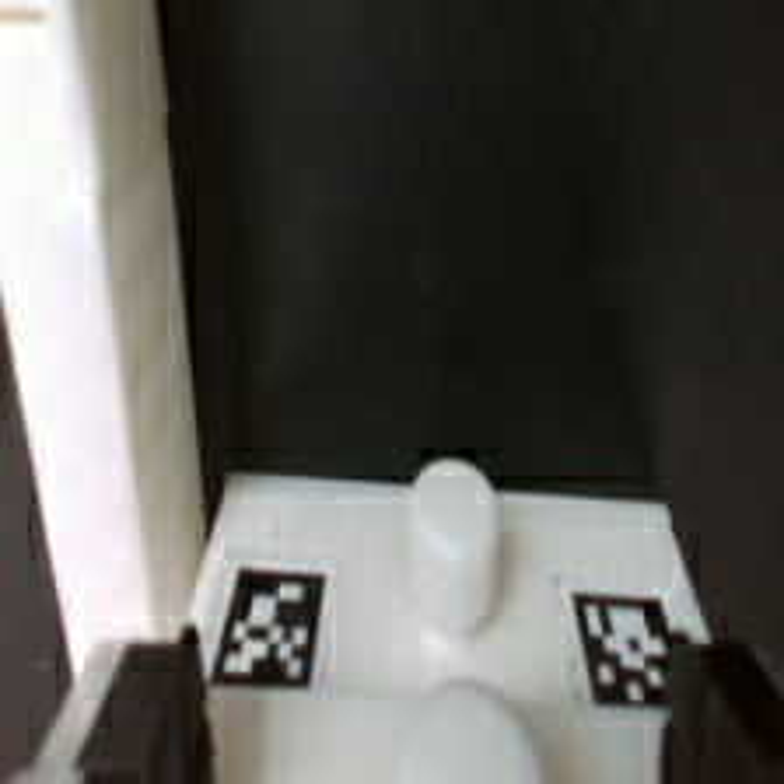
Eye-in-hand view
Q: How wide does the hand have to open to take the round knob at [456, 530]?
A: around 1.8 centimeters
